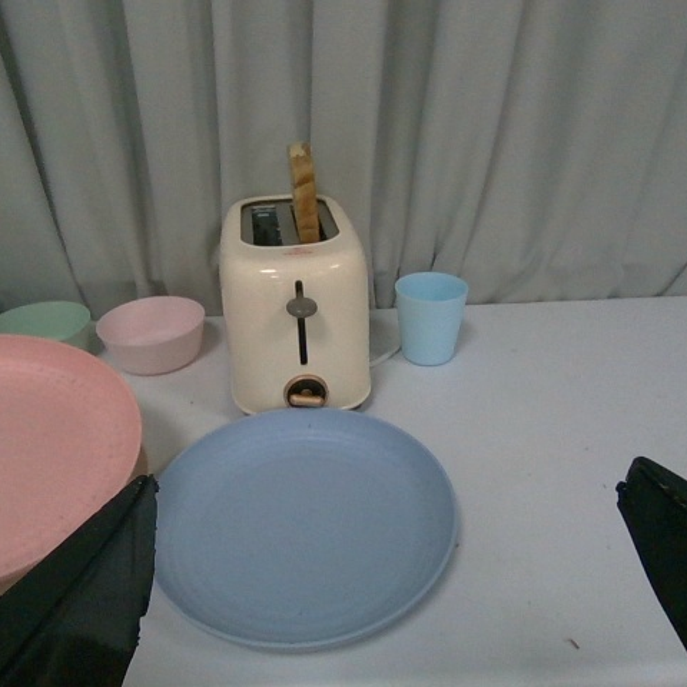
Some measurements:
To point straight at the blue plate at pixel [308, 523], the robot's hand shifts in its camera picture down.
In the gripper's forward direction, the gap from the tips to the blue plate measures 9 inches.
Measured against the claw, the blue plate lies left.
